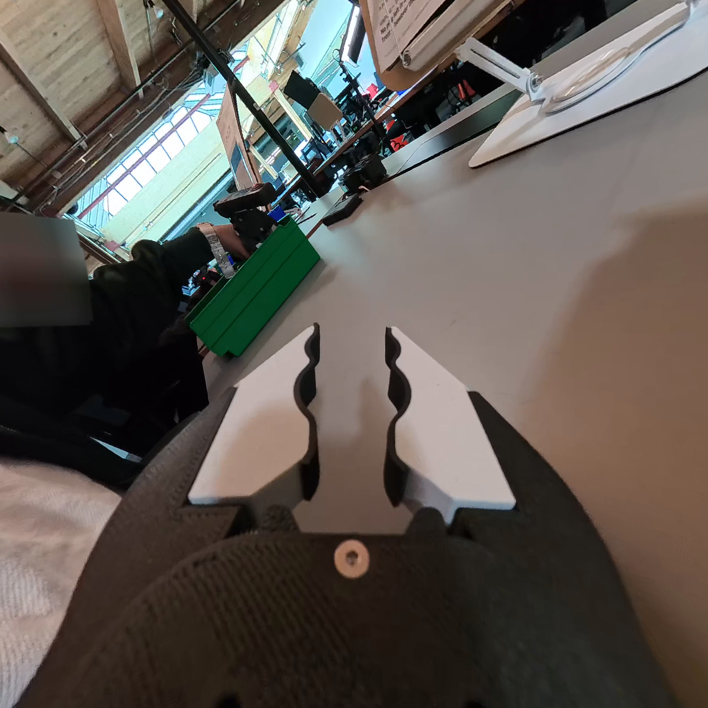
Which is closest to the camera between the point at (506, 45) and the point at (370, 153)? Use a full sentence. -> Comparing the point at (506, 45) and the point at (370, 153), the smaller distance from the camera belongs to the point at (370, 153).
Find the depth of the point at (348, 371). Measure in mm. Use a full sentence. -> The camera sees the point at (348, 371) at a depth of 282 mm.
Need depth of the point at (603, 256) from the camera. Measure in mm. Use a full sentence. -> The depth of the point at (603, 256) is 176 mm.
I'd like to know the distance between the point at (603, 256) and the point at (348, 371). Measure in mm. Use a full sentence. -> The vector from the point at (603, 256) to the point at (348, 371) has a length of 201 mm.
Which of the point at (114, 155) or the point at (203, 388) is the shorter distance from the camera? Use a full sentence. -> Of the two, the point at (114, 155) and the point at (203, 388), the one nearest the camera is the point at (203, 388).
